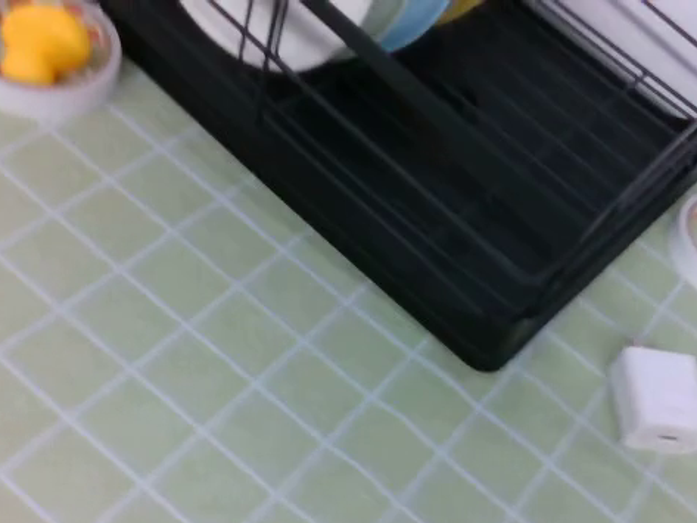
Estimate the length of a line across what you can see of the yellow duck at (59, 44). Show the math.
True size ~ 4.5 cm
Edge pixels: (5, 44), (90, 44)
Size in the image = 90 - 5 = 85 px
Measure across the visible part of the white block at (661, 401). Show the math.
True size ~ 5.9 cm
Edge pixels: (650, 350), (672, 452)
Size in the image = sqrt((672 - 650)**2 + (452 - 350)**2) = 104 px
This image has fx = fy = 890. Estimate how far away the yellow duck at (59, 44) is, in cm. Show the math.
Depth = focal length * true size / size in the image = 890 * 4.5 / 85 = 47.1 cm
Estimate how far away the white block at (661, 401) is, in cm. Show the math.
Depth = focal length * true size / size in the image = 890 * 5.9 / 104 = 50.5 cm
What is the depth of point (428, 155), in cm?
55.0
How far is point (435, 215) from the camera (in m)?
0.519
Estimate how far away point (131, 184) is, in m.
0.504
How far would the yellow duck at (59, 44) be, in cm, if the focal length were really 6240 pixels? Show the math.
Depth = focal length * true size / size in the image = 6240 * 4.5 / 85 = 330.4 cm
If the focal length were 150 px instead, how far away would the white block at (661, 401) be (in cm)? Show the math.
Depth = focal length * true size / size in the image = 150 * 5.9 / 104 = 8.5 cm
